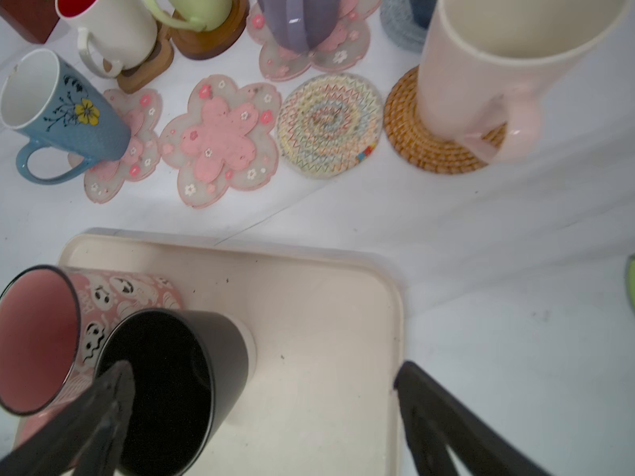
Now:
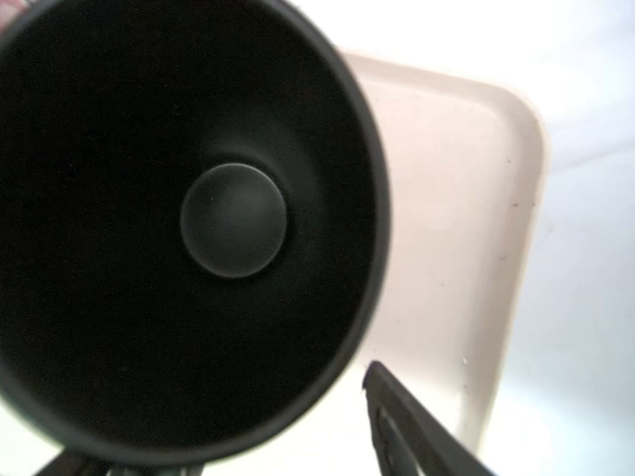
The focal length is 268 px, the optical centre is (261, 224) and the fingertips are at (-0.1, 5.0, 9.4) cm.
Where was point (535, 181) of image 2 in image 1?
[400, 323]
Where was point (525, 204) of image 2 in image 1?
[398, 339]
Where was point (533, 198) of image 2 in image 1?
[402, 335]
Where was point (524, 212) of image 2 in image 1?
[399, 344]
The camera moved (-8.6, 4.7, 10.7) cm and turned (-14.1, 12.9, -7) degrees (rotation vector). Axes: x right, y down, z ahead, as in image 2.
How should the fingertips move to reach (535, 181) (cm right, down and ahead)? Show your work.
Match in image 1: (400, 323)
Lens distortion: small
Corrected for the turn = (400, 323) rotated by (14.1, -12.9, 7) degrees = (317, 259)
Disparity in x = 317 - 535 = -218 px
Pixels from centre = 317 - 261 = 56 px
Depth = (focal length · move right - pixels from centre · move ahead) / disparity = (268 · (-8.6) - 56 · 10.7) / (-218) = (-2304.8 - 599.2) / (-218) = -2904 / (-218) = 13.3 cm
Right of the camera = (x - centre x) · depth / focal length = (535 - 261) · 13.3 / 268 = 13.6 cm
Down from the camera = (y - centre y) · depth / focal length = (181 - 224) · 13.3 / 268 = -2.1 cm
Offset = (right, down, depth) - fingertips = (13.6, -2.1, 13.3) - (-0.1, 5.0, 9.4) = (13.7, -7.1, 3.9) cm
Between the fingers? no
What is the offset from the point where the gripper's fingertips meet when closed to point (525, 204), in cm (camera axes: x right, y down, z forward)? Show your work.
Match in image 1: (398, 339)
Lens distortion: small
Corrected for the turn = (398, 339) rotated by (14.1, -12.9, 7) degrees = (313, 271)
Disparity in x = 313 - 525 = -212 px
Pixels from centre = 313 - 261 = 52 px
Depth = (focal length · move right - pixels from centre · move ahead) / disparity = (268 · (-8.6) - 52 · 10.7) / (-212) = (-2304.8 - 556.4) / (-212) = -2861.2 / (-212) = 13.5 cm
Right of the camera = (x - centre x) · depth / focal length = (525 - 261) · 13.5 / 268 = 13.3 cm
Down from the camera = (y - centre y) · depth / focal length = (204 - 224) · 13.5 / 268 = -1.0 cm
Offset = (right, down, depth) - fingertips = (13.3, -1.0, 13.5) - (-0.1, 5.0, 9.4) = (13.4, -6.0, 4.1) cm
Between the fingers? no
